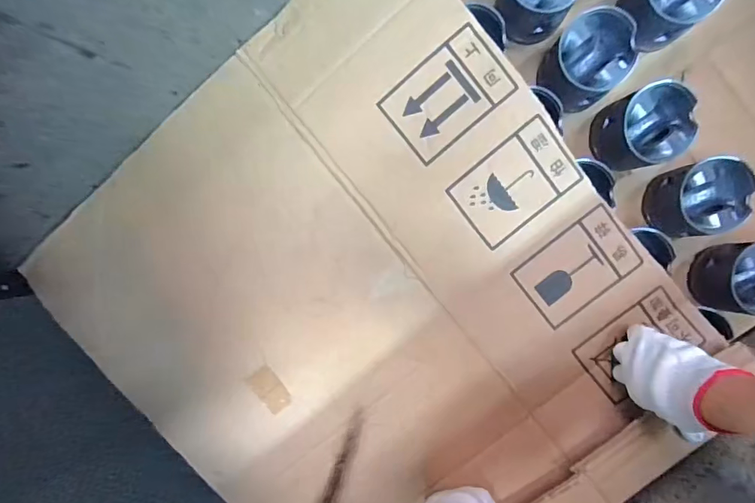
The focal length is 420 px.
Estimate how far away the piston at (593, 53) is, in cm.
50.8
